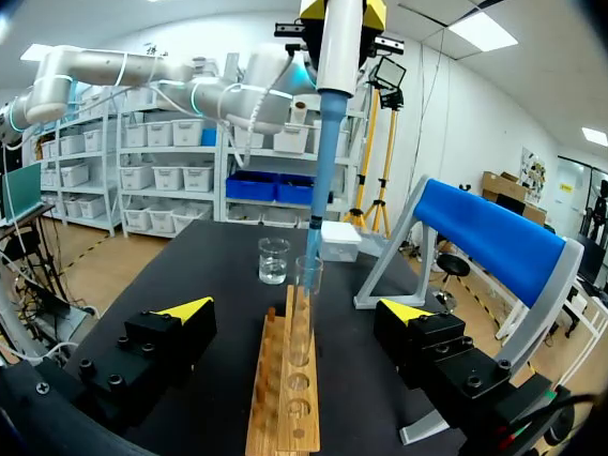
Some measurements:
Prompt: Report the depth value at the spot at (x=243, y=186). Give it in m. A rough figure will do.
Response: about 1.77 m

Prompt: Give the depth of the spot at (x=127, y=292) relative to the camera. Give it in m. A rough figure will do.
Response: about 0.34 m

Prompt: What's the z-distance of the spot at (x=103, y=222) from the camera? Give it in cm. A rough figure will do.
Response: about 187 cm

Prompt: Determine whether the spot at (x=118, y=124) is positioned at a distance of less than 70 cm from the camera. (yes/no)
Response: no

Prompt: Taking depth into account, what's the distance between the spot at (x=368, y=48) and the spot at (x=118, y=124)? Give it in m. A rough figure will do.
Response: about 2.46 m

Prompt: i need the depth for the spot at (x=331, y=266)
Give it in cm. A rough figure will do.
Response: about 57 cm

